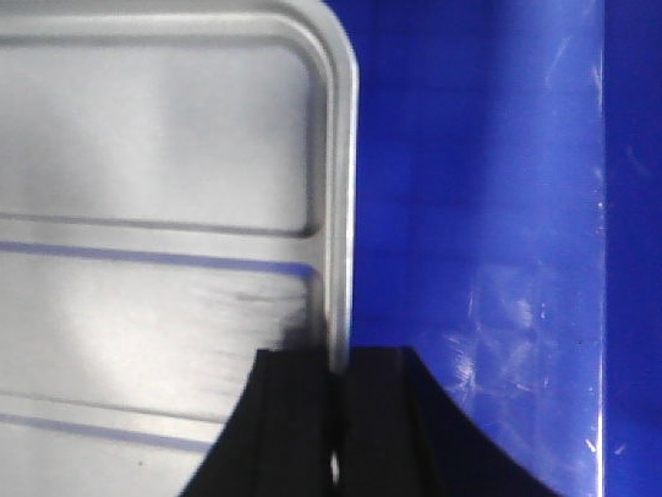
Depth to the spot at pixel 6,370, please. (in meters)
Maybe 0.149 m.
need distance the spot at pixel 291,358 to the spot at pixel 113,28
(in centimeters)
About 8.1 cm, straight-line.
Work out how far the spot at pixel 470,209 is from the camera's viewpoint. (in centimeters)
29.0 cm or so.
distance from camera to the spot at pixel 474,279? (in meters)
It's 0.286 m away.
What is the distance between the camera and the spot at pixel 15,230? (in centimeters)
The spot at pixel 15,230 sits about 14.6 cm away.
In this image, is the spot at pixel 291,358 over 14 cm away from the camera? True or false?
False.
